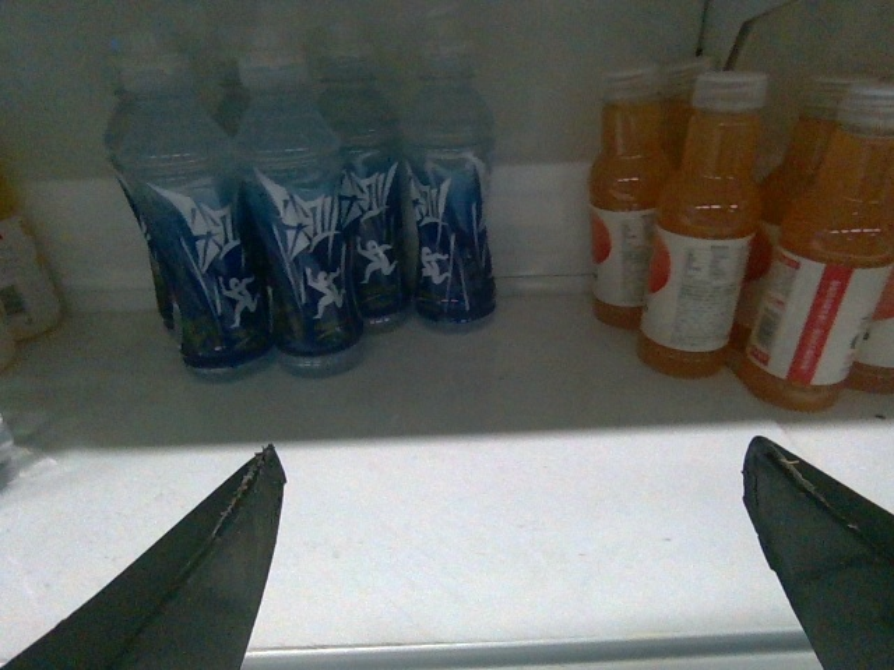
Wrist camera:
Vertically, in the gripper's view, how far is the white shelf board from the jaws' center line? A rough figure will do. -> down 0.16 metres
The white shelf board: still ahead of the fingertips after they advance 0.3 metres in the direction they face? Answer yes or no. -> no
